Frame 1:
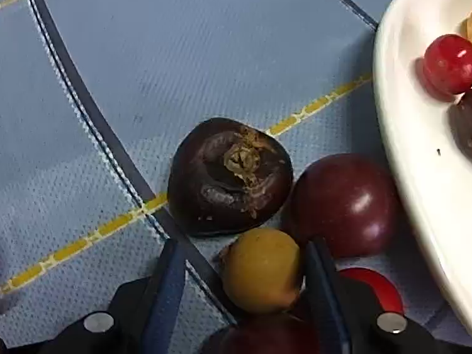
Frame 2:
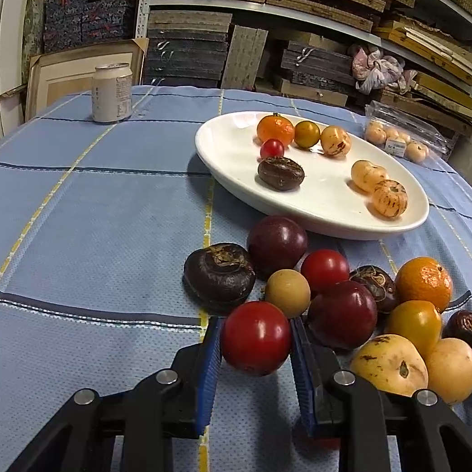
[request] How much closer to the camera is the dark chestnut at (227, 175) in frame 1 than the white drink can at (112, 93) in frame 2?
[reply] 17.7 cm
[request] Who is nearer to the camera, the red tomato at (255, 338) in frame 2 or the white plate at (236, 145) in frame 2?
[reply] the red tomato
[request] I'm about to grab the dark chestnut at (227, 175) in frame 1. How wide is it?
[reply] ~4.5 cm
